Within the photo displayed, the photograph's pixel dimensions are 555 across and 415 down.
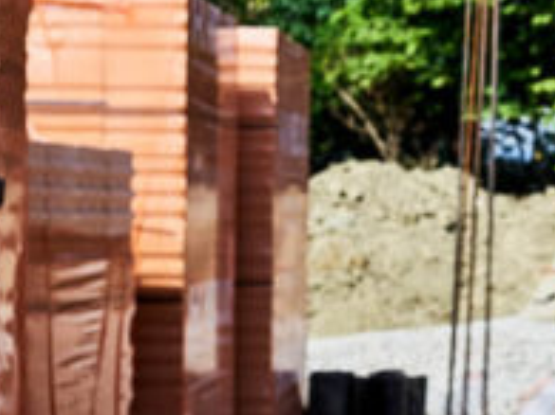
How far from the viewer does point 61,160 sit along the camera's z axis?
5.24 m

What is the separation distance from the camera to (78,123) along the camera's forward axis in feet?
20.8

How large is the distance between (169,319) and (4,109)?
6.53 feet

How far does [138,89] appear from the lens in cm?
620

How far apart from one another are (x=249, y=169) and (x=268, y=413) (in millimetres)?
1205

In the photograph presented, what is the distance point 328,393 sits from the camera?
9295 millimetres

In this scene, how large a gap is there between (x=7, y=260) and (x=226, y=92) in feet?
10.2

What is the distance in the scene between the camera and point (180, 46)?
613cm

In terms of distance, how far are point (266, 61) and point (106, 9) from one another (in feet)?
5.37

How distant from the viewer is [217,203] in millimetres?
7032

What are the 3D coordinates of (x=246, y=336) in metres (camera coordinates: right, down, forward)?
(-0.14, 0.62, 7.80)

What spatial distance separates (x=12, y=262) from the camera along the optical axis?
4666mm

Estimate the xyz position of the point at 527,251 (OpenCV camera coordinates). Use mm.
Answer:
(3051, 553, 19372)

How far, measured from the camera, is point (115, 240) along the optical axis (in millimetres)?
5548

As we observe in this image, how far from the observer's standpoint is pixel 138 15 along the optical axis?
241 inches

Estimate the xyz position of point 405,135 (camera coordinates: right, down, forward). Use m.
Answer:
(2.15, -1.23, 26.98)
